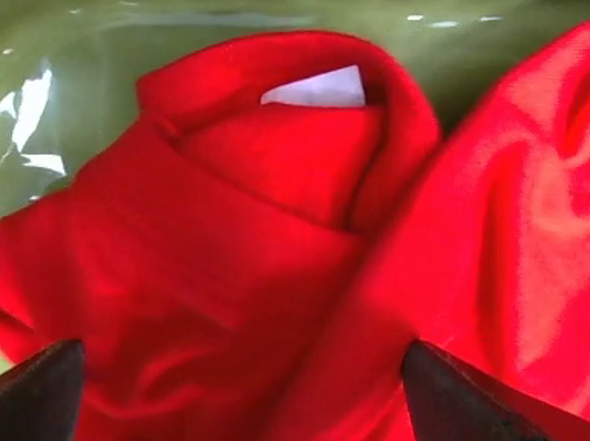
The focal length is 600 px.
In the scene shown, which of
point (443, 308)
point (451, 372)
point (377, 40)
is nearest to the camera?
point (451, 372)

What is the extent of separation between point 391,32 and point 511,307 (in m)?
0.07

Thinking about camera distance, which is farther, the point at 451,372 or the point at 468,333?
the point at 468,333

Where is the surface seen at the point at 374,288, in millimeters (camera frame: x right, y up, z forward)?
(18, -15, 135)

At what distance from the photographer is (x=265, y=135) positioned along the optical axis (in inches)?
5.58

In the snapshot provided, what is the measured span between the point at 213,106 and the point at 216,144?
1.1 cm

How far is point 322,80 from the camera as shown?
0.475 feet

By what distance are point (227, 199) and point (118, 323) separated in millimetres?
44

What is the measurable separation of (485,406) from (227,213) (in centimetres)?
7.2

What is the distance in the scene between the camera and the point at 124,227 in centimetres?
14.8

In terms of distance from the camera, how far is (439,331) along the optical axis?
14.0 centimetres

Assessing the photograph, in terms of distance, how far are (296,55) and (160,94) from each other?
34 mm

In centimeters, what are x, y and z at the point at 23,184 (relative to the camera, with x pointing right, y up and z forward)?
(-8.1, 1.1, 17.5)

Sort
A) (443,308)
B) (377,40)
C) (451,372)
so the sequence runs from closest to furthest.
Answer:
(451,372), (443,308), (377,40)

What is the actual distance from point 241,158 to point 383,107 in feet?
0.12

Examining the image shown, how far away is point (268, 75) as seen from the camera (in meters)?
0.14

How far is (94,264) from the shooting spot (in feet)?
0.49

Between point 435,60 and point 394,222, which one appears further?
point 435,60

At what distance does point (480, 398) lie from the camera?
10.3 centimetres

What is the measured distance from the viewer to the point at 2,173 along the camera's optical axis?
0.565 ft

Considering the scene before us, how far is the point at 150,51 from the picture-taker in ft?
0.53

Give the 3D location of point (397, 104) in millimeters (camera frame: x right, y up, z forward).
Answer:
(23, 26, 140)

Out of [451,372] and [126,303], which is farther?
[126,303]
